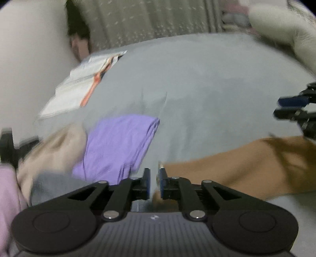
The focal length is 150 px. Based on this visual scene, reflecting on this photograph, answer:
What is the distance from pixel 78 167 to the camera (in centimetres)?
25.8

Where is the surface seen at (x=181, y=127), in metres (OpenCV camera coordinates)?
(0.057, -0.019, 0.310)

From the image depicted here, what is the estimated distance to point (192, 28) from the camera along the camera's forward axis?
5.461 ft

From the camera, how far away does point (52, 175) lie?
0.212m

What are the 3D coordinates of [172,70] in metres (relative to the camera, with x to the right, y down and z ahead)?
(0.069, -0.257, 0.529)

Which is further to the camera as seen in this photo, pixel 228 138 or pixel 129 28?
pixel 129 28

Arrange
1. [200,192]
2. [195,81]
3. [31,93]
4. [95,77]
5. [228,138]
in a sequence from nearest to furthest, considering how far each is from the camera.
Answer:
[200,192] → [228,138] → [195,81] → [95,77] → [31,93]

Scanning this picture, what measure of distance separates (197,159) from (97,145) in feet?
0.674

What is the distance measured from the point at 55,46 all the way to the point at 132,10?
1161 millimetres

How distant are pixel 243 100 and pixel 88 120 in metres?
0.441

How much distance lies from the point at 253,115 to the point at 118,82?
493 millimetres

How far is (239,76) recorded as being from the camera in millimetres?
417

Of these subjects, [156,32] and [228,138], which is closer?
[228,138]

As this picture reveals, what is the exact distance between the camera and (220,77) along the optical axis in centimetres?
43.0

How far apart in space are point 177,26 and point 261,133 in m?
2.103

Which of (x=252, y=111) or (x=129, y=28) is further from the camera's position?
(x=129, y=28)

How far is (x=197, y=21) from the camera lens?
1.570 metres

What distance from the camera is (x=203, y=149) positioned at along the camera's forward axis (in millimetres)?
261

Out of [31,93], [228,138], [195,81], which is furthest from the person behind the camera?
[31,93]

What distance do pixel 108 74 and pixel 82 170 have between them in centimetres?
56.0

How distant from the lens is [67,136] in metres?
0.309

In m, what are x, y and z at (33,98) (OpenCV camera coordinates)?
(-1.234, -0.391, 1.091)

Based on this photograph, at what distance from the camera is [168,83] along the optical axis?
453 millimetres
